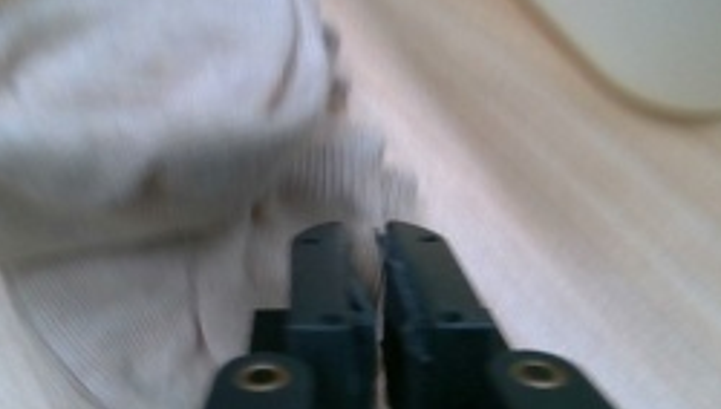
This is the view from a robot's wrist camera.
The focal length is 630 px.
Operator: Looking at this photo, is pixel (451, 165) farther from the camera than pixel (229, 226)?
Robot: Yep.
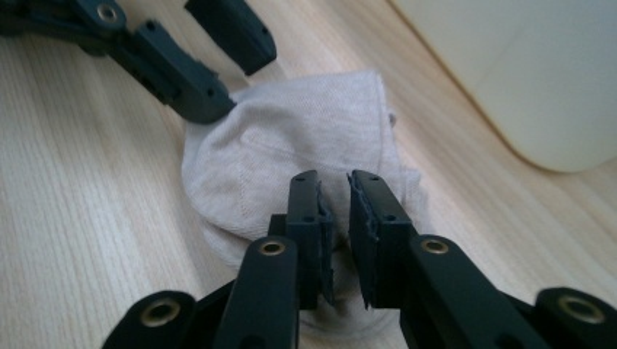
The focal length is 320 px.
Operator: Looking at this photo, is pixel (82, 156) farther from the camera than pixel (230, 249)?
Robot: Yep.
